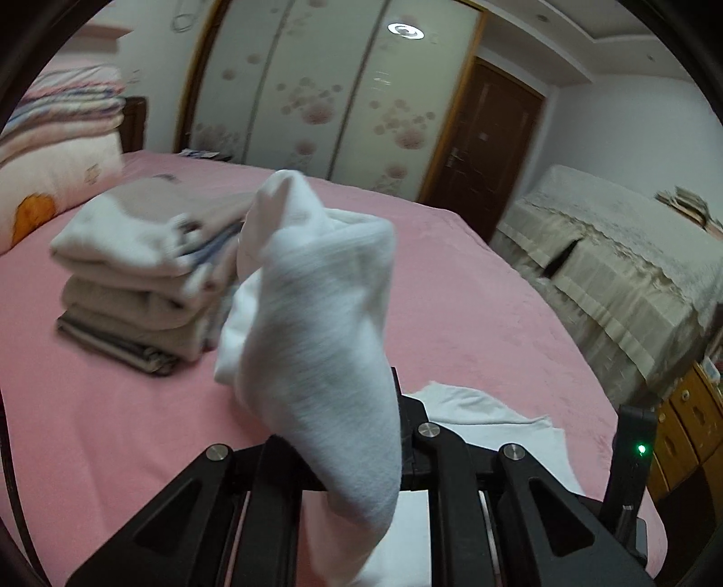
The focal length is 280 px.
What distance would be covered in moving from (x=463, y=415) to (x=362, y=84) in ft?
7.057

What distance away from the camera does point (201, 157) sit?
1464mm

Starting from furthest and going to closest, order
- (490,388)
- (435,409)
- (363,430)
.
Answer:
1. (490,388)
2. (435,409)
3. (363,430)

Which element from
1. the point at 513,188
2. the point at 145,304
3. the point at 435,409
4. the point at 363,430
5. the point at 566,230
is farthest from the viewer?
the point at 513,188

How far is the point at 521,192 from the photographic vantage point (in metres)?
2.407

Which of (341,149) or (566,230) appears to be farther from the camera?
(341,149)

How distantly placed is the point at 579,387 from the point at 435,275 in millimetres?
417

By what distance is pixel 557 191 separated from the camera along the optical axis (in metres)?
1.375

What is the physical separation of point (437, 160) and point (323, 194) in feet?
4.213

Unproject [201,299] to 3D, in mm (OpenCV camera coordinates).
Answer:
(-159, -7, 248)

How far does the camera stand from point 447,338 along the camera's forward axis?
0.437m

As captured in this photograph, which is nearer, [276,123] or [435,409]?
[435,409]

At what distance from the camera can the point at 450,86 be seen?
151.0cm

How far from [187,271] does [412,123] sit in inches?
81.84

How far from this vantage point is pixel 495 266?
0.829m

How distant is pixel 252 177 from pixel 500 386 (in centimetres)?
124.4

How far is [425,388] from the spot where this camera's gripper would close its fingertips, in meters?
0.225

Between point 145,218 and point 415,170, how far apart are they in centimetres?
204.7

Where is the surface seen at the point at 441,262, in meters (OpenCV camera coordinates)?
(0.218, -0.119, 0.722)

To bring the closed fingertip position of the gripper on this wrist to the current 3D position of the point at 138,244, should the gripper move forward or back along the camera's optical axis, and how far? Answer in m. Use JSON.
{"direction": "forward", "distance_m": 0.067}

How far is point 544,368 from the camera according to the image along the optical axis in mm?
428

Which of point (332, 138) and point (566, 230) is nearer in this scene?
point (566, 230)

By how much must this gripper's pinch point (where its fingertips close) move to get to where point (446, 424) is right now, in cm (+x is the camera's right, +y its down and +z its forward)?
(9.7, 9.7, 15.2)

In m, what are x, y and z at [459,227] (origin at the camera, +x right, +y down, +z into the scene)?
(0.459, -0.367, 1.196)

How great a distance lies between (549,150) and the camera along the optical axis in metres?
2.005

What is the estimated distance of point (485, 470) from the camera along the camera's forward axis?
2.53 inches

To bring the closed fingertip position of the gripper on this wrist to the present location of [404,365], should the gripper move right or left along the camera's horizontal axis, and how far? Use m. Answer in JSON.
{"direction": "right", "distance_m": 0.059}
